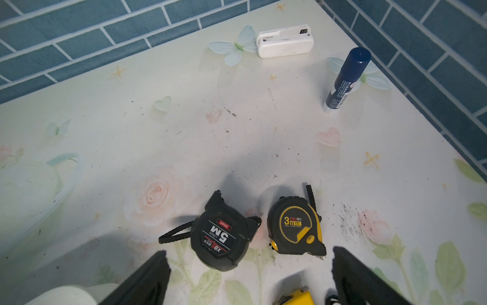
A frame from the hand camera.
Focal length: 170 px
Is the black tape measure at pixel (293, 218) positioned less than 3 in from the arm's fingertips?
No.
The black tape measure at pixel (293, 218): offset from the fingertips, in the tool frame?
Right: 2.1 in, down: 2.4 in, forward: 3.5 in.
